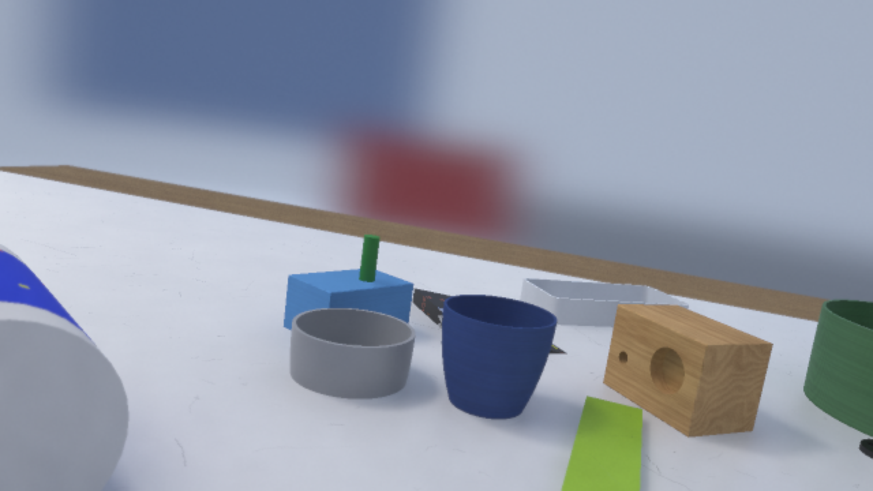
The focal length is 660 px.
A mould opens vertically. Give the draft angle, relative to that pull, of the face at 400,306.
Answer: Approximately 0 degrees.
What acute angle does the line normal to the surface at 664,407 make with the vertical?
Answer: Approximately 90 degrees.
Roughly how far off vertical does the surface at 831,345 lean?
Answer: Approximately 1 degree.
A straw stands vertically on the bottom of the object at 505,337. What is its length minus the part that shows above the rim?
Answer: Approximately 4 centimeters.
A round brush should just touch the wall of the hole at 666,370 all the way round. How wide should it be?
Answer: Approximately 2 centimeters.
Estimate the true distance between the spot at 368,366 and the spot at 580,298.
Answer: Approximately 27 centimeters.
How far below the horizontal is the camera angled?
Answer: Approximately 10 degrees.
